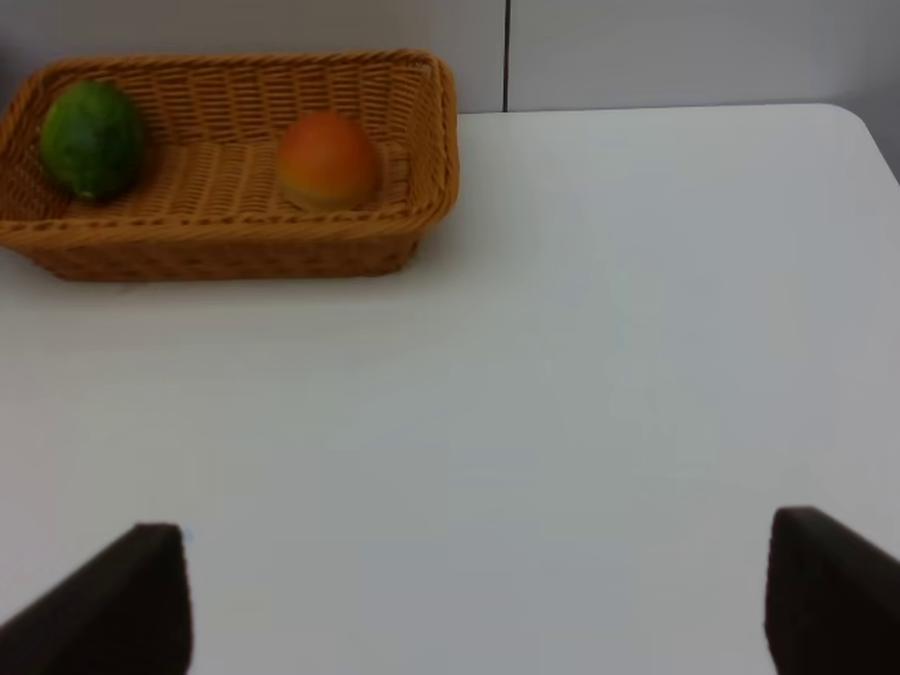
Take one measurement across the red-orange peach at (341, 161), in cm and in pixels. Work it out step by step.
Physical size ~ 6.5 cm
Opposite edges: (277, 161), (377, 161)
Size in pixels = 377 - 277 = 100 px
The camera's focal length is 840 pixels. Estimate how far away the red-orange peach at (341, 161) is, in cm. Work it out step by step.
Depth = focal length * physical size / size in pixels = 840 * 6.5 / 100 = 54.6 cm
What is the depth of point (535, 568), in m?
0.398
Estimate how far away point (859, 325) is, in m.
0.499
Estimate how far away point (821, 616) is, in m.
0.110
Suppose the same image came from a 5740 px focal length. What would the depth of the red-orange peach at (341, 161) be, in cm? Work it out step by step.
Depth = focal length * physical size / size in pixels = 5740 * 6.5 / 100 = 373.1 cm
